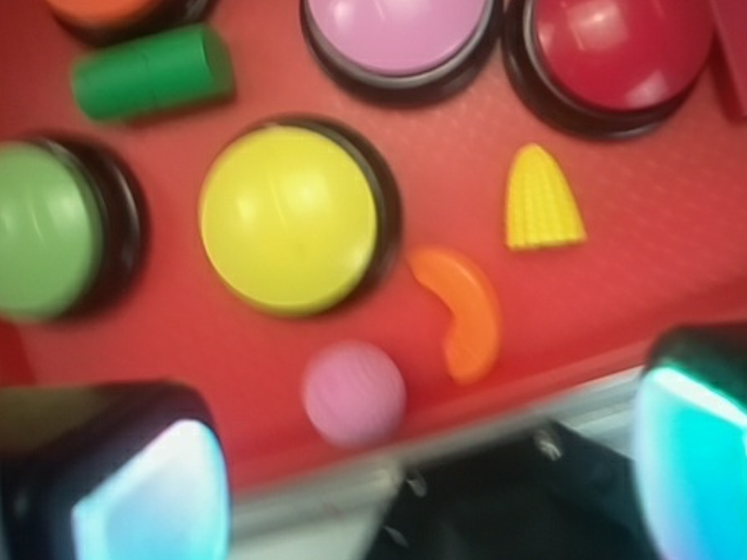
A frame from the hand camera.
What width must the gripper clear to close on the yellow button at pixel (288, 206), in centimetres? 7.1 centimetres or so.
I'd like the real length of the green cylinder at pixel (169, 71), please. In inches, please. 2.6 inches, roughly.
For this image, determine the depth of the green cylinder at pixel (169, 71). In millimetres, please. Roughly 228 millimetres.
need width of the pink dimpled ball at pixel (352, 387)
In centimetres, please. 4.1 centimetres wide.
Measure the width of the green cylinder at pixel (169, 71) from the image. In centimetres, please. I'd say 3.2 centimetres.
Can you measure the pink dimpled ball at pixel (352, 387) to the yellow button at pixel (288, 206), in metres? roughly 0.077 metres
